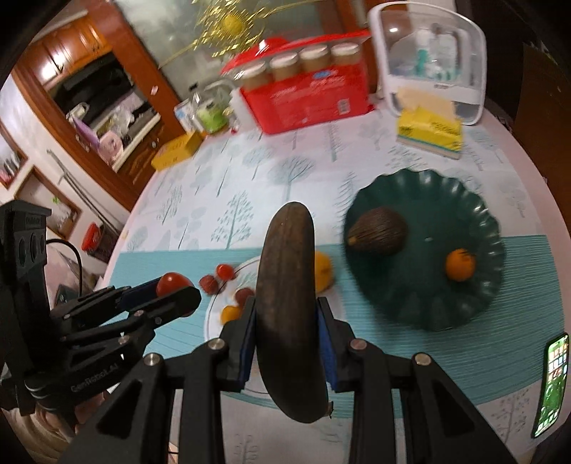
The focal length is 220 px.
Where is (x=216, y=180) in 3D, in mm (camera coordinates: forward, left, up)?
(474, 163, 150)

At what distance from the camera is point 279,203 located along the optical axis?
0.371m

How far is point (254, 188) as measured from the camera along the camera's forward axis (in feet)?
1.357

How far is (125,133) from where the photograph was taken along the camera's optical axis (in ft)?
3.711

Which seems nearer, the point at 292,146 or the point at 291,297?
the point at 291,297

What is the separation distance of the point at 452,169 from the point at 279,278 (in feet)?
1.273

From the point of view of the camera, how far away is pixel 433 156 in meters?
0.316

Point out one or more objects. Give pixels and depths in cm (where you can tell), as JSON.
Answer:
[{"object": "yellow tissue pack", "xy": [430, 134], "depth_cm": 29.3}, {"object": "small orange", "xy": [460, 264], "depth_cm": 19.1}, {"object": "dark avocado", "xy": [378, 231], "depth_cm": 22.6}, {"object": "dark green scalloped plate", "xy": [475, 211]}]

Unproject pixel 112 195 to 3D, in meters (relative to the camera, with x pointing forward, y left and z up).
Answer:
(1.042, 1.107, 0.317)

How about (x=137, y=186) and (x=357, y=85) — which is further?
(x=137, y=186)

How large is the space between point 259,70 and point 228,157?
0.783 feet

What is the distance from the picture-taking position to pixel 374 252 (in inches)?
9.32

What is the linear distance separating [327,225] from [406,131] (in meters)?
0.246

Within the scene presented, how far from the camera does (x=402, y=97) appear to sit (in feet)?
1.002

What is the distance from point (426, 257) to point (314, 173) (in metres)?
0.241

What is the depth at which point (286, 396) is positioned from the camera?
83 mm

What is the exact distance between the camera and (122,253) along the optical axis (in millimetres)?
484

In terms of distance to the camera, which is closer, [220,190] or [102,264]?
[220,190]
